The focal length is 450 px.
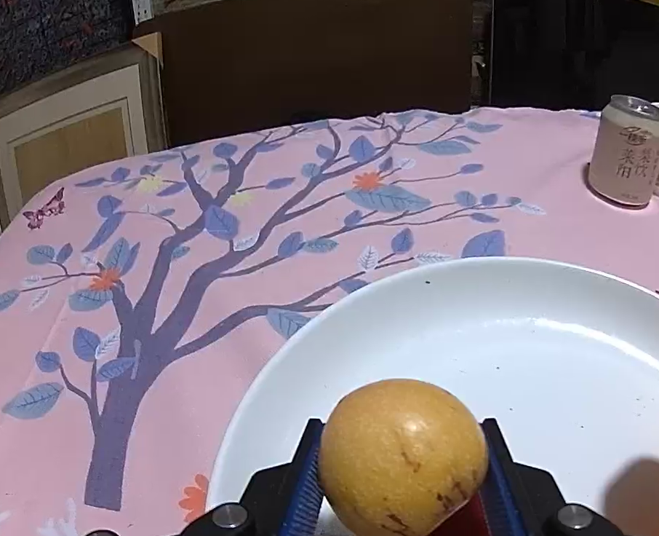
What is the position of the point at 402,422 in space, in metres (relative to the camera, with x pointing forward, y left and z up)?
(0.089, -0.015, -0.032)

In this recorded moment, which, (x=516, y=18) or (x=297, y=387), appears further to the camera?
(x=516, y=18)

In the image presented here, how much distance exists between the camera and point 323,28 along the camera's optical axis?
1.050 m

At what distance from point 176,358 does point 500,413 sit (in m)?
0.174

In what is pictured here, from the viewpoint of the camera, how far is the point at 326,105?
114.6 cm

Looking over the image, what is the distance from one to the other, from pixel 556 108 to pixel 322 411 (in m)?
1.196

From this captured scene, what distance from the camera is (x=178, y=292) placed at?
283 mm

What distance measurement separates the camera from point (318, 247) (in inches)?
12.30

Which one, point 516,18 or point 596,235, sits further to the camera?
point 516,18

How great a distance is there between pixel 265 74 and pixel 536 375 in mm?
1096

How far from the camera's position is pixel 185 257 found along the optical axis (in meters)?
0.315

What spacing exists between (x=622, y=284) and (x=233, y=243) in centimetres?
26.2

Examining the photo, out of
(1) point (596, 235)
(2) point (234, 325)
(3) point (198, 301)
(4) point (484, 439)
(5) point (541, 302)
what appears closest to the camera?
(4) point (484, 439)

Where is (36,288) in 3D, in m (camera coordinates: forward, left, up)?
(0.313, 0.244, -0.008)

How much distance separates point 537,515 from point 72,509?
0.678 ft

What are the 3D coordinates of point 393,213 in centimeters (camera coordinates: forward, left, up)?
(33.5, -4.8, 4.1)

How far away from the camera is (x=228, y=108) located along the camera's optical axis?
1126 millimetres

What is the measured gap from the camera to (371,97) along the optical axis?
1143 millimetres

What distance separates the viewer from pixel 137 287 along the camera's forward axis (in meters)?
0.295

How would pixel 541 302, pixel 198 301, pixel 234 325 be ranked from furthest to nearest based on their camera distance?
pixel 198 301
pixel 234 325
pixel 541 302

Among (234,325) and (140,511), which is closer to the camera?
(140,511)

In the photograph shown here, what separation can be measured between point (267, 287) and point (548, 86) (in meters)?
1.102

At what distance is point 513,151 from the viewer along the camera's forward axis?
412 millimetres
